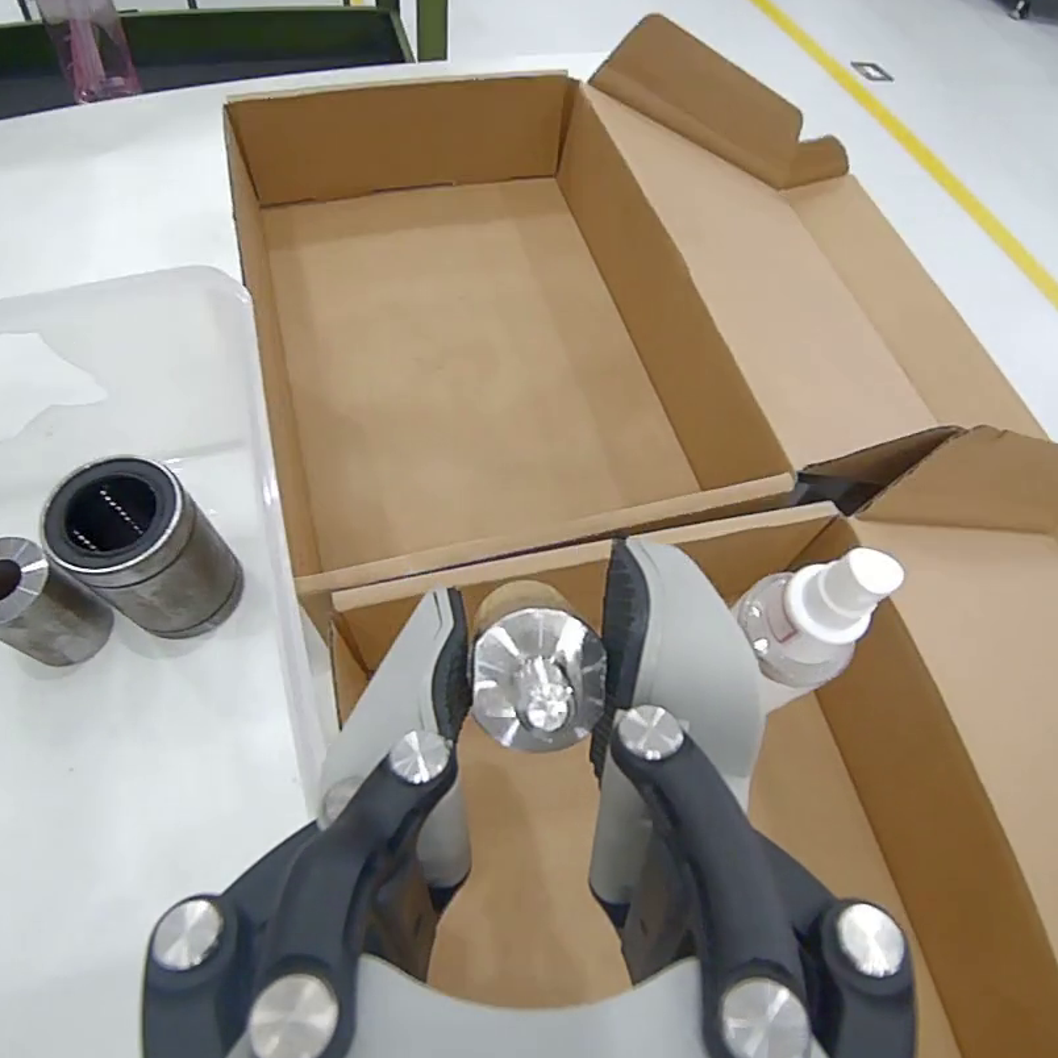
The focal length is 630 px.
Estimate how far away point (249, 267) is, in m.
0.31
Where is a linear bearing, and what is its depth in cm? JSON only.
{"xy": [144, 563], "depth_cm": 22.5}
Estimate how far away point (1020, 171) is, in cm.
179.2
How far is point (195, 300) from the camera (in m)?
0.25
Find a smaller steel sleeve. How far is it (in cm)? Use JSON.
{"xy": [26, 605], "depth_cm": 23.1}
